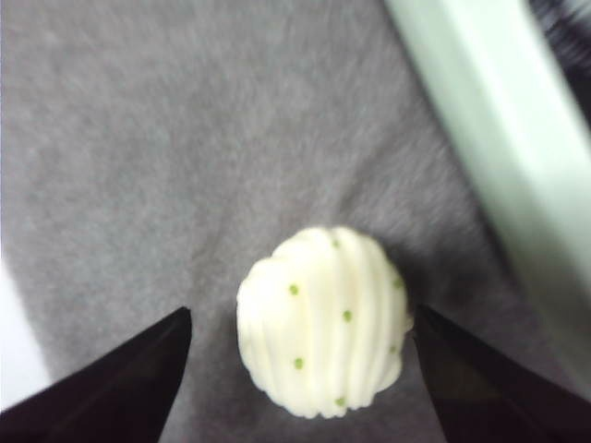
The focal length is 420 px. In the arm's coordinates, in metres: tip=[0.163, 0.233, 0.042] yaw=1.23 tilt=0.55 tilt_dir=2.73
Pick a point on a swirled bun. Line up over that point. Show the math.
Swirled bun: at (321, 318)
Where the gripper would land: (306, 320)
Gap right in the picture ≈ 0.004 m
Gap up in the picture ≈ 0.000 m
Picture right, in the arm's axes = (cos(yaw), sin(yaw)) = (cos(1.23), sin(1.23)) = (0.334, 0.942)
Picture up, in the arm's axes = (-sin(yaw), cos(yaw)) = (-0.942, 0.334)
Move = gap right × picture right + gap up × picture up = 0.004 × (0.334, 0.942) + 0.000 × (-0.942, 0.334) = (0.001, 0.004) m
Target = tip + move = (0.163, 0.233) + (0.001, 0.004) = (0.164, 0.237) m
Length of the move = √(0.001² + 0.004²) = 0.004 m
Already lined up (within 0.02 m)? 0.004 < 0.02, so yes
